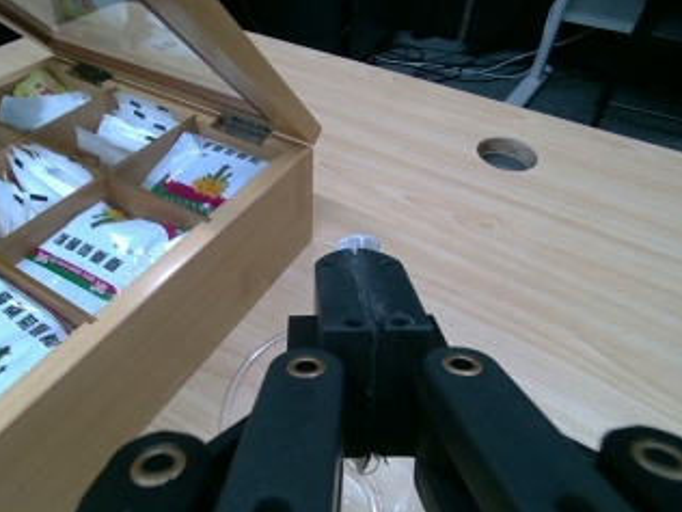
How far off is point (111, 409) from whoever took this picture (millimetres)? 193 millimeters
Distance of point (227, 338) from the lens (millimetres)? 263 millimeters
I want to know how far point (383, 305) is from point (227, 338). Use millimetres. 194 millimeters
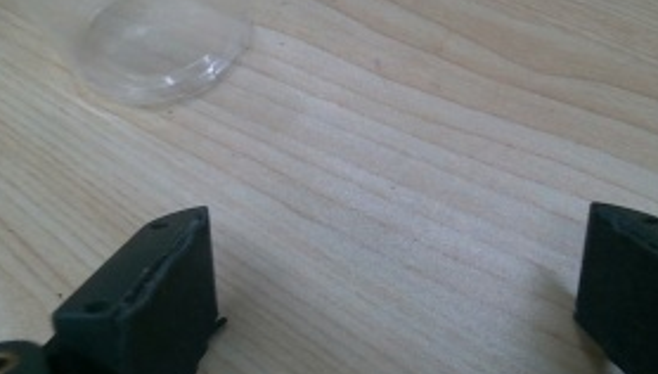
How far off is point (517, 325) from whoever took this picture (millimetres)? 100 millimeters
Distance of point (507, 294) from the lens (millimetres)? 103 millimeters
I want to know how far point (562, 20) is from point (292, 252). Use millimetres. 101 millimeters
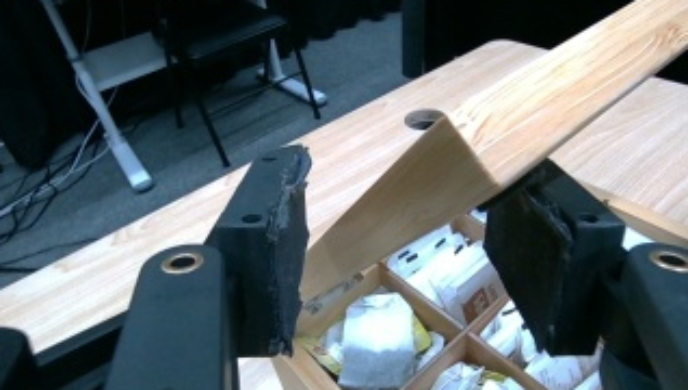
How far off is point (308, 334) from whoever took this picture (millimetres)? 264 millimeters
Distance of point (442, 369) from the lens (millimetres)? 233 millimeters
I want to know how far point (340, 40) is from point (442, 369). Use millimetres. 2614 millimeters
